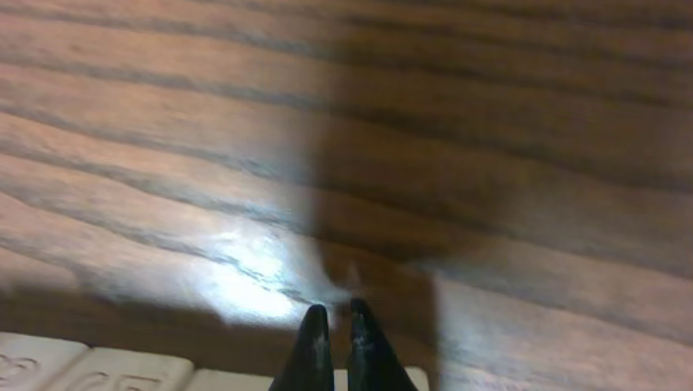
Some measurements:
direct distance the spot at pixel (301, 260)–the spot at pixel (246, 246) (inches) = 0.6
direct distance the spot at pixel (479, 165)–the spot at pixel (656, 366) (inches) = 2.5
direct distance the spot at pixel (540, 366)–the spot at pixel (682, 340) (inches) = 1.2
